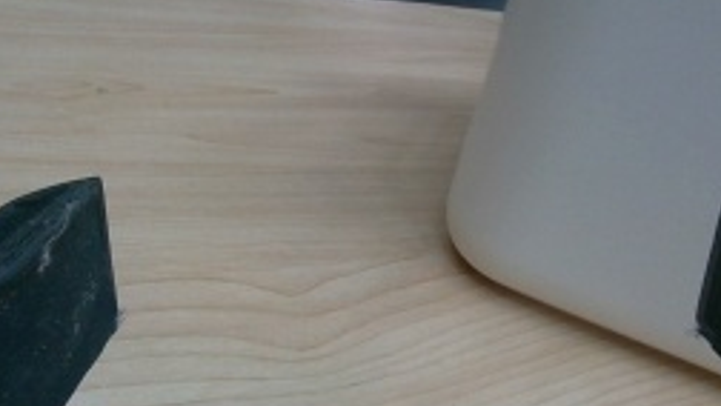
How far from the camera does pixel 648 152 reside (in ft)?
0.664

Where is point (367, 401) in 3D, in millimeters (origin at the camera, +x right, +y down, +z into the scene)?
(2, 60, 190)

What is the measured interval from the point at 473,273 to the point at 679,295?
0.074 meters

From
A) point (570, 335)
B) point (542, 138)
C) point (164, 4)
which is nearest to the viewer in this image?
point (542, 138)

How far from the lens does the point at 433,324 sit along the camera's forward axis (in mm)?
224

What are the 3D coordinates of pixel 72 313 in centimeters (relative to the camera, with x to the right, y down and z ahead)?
(-3.7, 1.4, 8.0)

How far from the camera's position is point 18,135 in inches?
10.36

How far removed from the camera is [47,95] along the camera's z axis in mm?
296

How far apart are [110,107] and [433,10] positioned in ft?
1.153

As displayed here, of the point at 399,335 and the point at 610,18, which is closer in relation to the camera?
the point at 610,18

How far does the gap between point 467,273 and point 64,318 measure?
193 mm

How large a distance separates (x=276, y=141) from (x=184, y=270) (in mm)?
104

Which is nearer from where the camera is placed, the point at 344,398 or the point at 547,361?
the point at 344,398

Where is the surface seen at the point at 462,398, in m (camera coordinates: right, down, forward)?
(0.032, 0.062, 0.198)

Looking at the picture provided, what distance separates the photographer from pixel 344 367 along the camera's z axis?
199 millimetres

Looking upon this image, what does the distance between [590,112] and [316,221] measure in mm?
115

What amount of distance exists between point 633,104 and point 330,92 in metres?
0.202

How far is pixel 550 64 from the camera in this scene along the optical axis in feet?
0.671

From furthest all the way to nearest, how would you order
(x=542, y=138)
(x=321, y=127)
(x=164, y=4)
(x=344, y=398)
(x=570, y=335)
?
(x=164, y=4)
(x=321, y=127)
(x=570, y=335)
(x=542, y=138)
(x=344, y=398)

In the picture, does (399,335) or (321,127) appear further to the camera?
(321,127)

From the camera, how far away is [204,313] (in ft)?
0.672

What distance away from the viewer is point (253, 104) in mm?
334

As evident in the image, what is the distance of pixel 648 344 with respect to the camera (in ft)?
0.761
